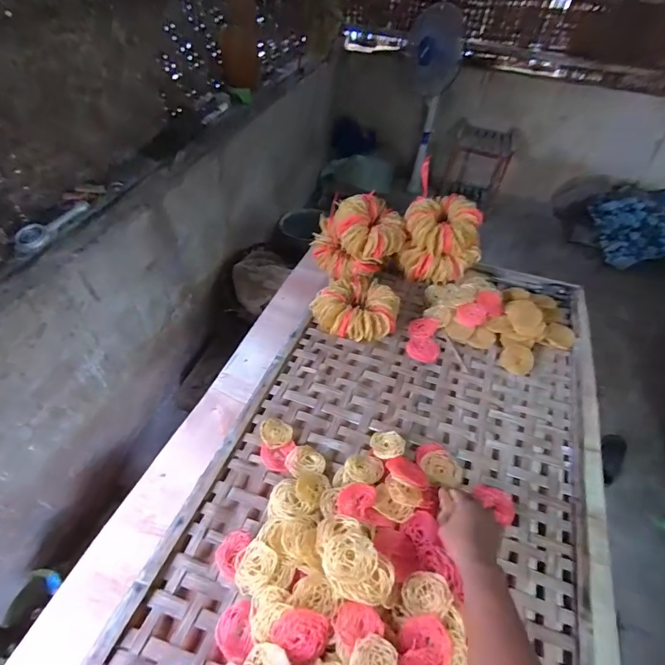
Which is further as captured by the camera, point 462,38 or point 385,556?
point 462,38

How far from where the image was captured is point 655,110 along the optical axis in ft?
6.433

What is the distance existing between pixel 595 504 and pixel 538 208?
211.9 centimetres

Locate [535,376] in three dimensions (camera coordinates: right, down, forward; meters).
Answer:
(0.433, 0.095, 0.834)

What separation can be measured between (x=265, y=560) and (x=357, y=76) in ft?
8.089

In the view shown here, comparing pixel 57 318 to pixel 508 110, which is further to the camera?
pixel 508 110

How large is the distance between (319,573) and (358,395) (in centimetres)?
33.1

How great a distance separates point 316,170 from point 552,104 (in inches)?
51.93

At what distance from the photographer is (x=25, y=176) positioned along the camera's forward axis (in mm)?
919

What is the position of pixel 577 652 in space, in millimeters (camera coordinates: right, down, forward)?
(335, 437, 533)

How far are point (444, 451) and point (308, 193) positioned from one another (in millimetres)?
1856

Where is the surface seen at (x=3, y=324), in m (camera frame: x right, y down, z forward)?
(-0.721, -0.018, 0.855)

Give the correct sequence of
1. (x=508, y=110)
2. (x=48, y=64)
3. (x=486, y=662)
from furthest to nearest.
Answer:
1. (x=508, y=110)
2. (x=48, y=64)
3. (x=486, y=662)

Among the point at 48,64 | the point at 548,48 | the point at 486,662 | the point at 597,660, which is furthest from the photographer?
the point at 548,48

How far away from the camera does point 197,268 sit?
1.466 meters

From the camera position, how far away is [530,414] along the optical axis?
31.24 inches

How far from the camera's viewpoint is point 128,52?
105.3 centimetres

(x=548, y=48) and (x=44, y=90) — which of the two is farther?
(x=548, y=48)

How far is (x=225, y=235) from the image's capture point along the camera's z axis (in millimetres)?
1520

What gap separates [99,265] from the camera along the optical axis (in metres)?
1.047

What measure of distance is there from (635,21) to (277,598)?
263.3 cm

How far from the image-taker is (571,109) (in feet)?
6.862

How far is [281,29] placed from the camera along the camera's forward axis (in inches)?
67.26
